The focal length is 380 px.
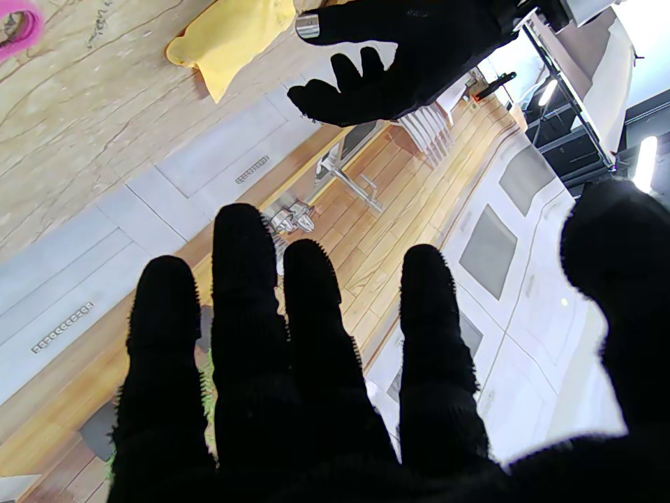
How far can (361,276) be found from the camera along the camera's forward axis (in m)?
0.672

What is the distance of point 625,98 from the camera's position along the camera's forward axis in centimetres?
239.7

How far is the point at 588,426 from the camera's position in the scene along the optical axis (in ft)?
2.717

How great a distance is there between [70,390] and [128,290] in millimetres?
134

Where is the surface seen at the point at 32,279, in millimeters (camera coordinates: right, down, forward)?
(-366, 33, 459)

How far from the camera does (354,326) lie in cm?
63.3

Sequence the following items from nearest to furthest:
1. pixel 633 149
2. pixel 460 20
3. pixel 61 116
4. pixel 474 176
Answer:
pixel 460 20 < pixel 61 116 < pixel 474 176 < pixel 633 149

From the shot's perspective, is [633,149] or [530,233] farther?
[633,149]

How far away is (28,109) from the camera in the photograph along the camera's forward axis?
24.7 cm

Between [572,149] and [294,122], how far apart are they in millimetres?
4370

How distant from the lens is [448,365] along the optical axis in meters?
0.106

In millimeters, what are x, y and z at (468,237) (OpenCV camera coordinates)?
(292, -31, 832)

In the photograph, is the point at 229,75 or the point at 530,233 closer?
the point at 229,75

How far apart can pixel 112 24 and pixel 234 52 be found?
0.189 meters

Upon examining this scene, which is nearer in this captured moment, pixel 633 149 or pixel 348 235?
pixel 348 235

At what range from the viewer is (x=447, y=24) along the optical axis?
9.28 inches

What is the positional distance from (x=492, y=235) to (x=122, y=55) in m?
0.802

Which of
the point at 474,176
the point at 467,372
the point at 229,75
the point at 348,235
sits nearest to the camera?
the point at 467,372

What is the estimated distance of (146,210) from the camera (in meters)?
0.549

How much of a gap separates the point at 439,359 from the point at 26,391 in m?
0.518

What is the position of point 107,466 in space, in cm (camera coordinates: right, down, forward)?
(-27.4, 25.9, 45.7)

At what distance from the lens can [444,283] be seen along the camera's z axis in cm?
11.8

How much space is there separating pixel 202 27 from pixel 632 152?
4953mm
